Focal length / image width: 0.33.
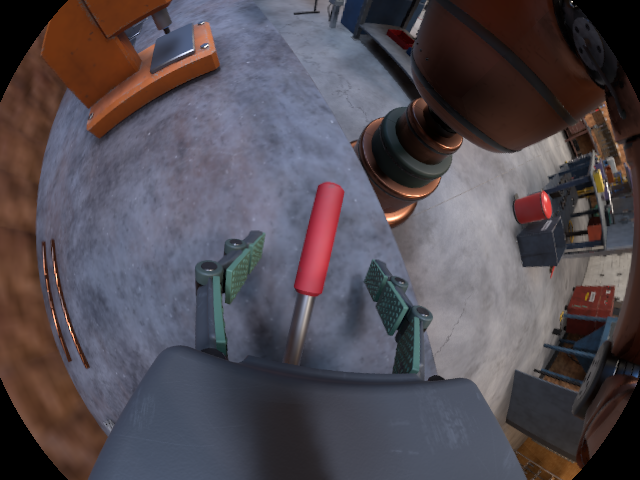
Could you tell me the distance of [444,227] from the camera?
123.9 centimetres

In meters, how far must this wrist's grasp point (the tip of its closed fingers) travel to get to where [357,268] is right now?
0.082

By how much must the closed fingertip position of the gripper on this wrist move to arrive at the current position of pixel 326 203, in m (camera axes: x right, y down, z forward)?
(0.008, -0.055, 0.024)

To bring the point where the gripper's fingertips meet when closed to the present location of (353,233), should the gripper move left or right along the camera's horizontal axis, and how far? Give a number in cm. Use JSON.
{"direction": "right", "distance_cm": 4.1}

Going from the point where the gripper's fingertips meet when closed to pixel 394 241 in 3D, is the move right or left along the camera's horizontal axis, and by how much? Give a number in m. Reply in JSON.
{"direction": "right", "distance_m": 0.094}

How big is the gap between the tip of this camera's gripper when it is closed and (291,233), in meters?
0.075

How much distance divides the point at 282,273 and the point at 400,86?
187.2 centimetres

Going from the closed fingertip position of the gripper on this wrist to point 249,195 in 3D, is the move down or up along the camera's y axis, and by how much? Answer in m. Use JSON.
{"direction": "up", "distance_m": 0.073}

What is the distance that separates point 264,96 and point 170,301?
0.303 m

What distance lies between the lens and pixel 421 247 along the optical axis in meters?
1.200

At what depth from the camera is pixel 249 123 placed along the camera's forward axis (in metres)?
0.238

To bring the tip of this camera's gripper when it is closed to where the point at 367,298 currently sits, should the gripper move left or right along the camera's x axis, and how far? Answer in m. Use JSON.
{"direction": "right", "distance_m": 0.058}

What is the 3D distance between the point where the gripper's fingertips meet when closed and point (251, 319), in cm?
11.1

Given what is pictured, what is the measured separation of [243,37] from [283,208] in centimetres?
38.1

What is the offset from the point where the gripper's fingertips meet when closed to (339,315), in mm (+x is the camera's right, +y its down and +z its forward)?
(25, 65, 60)

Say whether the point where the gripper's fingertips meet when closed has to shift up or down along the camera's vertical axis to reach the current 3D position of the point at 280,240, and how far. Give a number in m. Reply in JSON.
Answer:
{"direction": "up", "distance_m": 0.021}

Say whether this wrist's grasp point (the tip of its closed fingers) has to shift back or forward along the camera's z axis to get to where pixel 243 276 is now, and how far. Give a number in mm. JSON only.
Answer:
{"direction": "back", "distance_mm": 37}

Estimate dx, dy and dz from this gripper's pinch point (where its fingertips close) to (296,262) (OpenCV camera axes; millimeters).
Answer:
(-23, 4, 60)

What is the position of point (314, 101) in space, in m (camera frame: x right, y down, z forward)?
(-0.008, -0.197, 0.253)

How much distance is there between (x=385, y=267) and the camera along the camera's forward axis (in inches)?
6.77
